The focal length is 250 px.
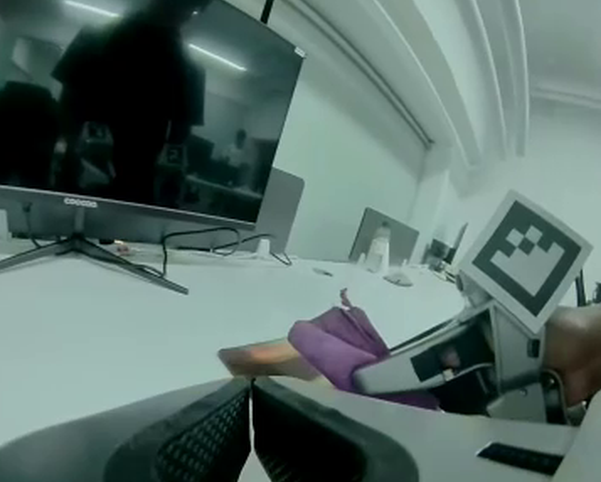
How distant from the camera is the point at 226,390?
0.087 m

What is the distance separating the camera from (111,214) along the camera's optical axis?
40.2 cm

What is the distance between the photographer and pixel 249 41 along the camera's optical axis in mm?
348

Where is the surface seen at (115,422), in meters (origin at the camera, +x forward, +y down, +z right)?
(0.052, 0.055, -0.053)

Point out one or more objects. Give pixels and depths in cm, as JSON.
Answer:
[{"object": "cloth", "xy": [344, 336], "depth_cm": 23.1}]

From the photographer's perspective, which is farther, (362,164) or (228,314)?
(362,164)

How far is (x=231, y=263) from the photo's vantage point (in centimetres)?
57.8

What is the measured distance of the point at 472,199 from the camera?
2539 mm

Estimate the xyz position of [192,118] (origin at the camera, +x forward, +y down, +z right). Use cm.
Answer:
(33.4, -18.5, -15.2)

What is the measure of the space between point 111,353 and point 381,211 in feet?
5.709

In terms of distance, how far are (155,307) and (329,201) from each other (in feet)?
3.651

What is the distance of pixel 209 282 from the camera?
0.431m

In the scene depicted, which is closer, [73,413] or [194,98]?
[73,413]

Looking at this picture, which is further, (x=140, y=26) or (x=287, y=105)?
(x=287, y=105)

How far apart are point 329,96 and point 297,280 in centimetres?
92.0

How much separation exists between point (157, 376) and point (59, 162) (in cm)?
29.0

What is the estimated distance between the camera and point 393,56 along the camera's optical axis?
1154 millimetres

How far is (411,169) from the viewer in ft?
6.302
